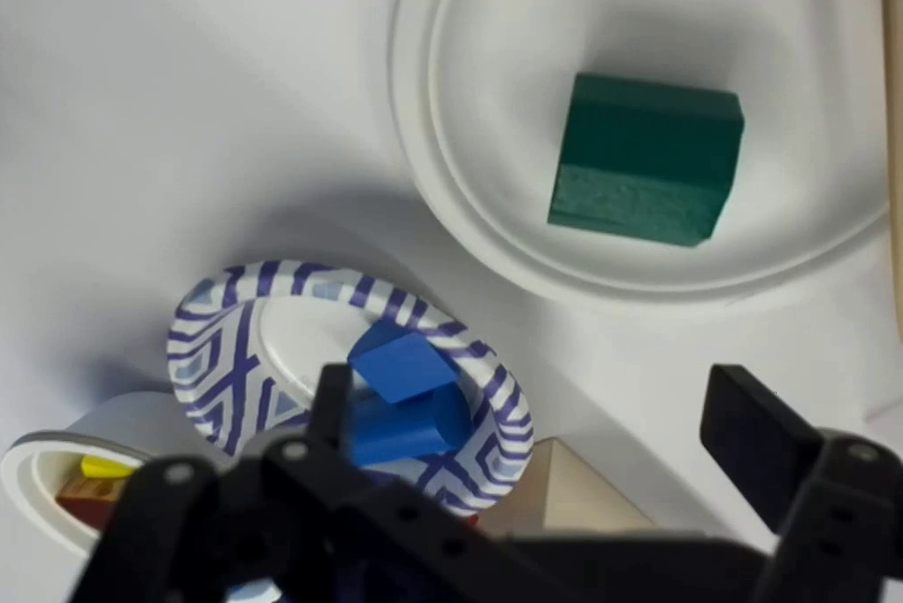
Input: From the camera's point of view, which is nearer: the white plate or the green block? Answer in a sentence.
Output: In the comparison between the white plate and the green block, the closer to the camera is the green block.
